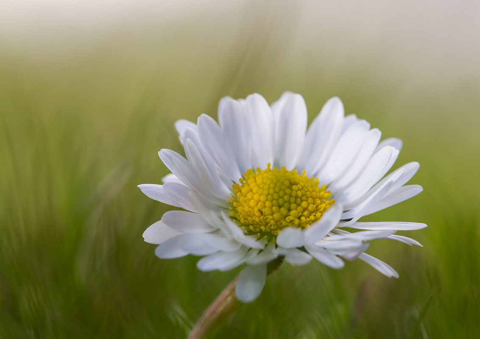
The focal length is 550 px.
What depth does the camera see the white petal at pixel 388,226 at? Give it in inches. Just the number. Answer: 1.6
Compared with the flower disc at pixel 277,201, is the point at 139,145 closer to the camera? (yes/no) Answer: No
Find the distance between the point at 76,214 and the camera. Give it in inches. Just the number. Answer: 2.1
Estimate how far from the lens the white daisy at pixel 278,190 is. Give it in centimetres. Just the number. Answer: 4.5
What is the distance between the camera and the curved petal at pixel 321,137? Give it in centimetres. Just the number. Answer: 5.1
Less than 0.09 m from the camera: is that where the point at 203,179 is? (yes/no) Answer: Yes
